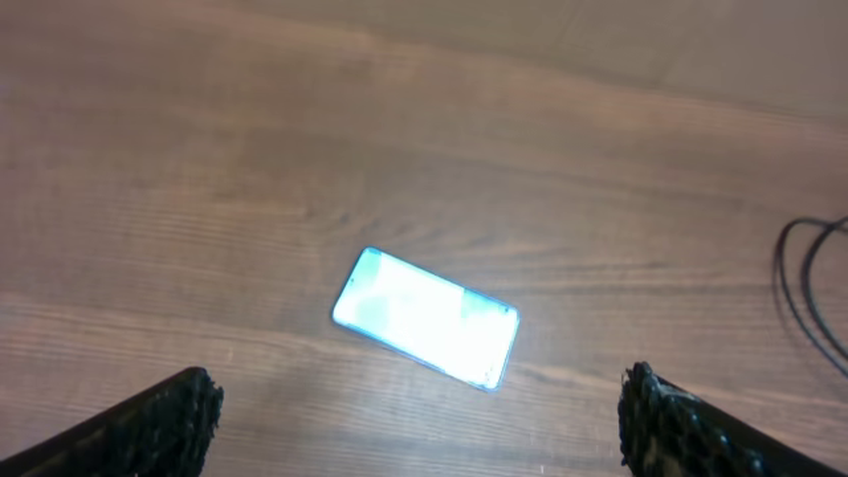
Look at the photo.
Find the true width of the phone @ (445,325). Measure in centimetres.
About 7.4 centimetres
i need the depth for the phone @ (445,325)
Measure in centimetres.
About 37.8 centimetres
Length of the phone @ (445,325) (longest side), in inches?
About 6.1 inches
